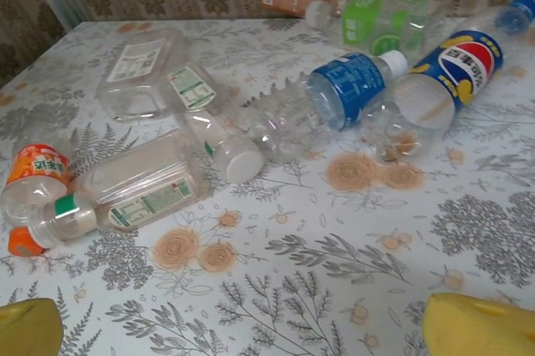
The orange cap seen at (21,244) gets reached by a sideways scan starting at the image centre if the scan goes which way, left or right?
A: right
B: left

B: left

If a crop mistakenly cut the orange-label bottle seen at (38,159) out of the photo, which half was kept, left or right?
A: right
B: left

A: right

Which half of a mirrored copy of this photo contains the orange-label bottle seen at (38,159), right or left?
A: left
B: right

B: right

If someone blew on the orange cap seen at (21,244) from the side facing the middle of the photo, which way would it drift in the image, right or left?
A: right
B: left

B: left

